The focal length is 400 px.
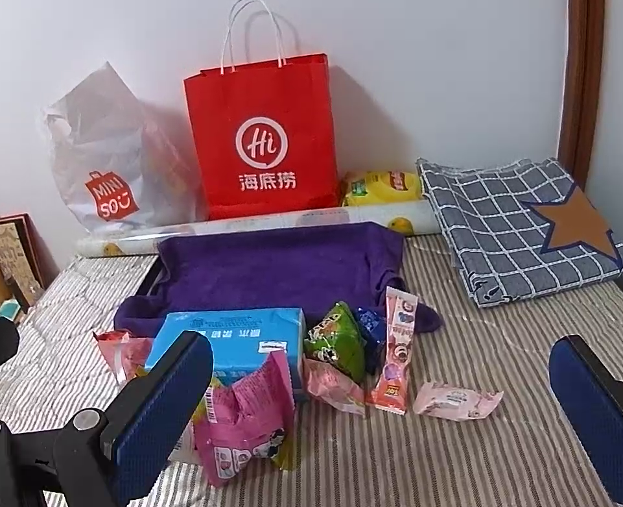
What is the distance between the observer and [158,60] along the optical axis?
2.063ft

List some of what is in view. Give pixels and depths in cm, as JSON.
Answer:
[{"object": "pink packet", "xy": [454, 400], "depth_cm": 32.5}]

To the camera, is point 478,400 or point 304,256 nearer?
point 478,400

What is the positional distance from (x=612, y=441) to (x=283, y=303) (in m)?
0.45

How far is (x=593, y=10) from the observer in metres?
0.46

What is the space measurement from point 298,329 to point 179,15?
566 mm

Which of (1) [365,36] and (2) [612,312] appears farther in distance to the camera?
(1) [365,36]

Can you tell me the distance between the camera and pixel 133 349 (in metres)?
0.38

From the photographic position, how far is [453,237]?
0.50 metres

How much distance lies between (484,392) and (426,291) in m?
0.18

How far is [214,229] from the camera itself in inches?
24.41

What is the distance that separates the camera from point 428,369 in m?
0.38

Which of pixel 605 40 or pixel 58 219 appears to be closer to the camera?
pixel 605 40

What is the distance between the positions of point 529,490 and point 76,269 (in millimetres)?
732

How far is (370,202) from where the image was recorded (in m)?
0.64

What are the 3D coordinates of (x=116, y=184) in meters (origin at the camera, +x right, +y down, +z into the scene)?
(-0.335, -0.107, 0.615)

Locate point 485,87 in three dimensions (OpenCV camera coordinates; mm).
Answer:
(305, -296, 623)

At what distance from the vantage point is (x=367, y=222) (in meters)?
0.59
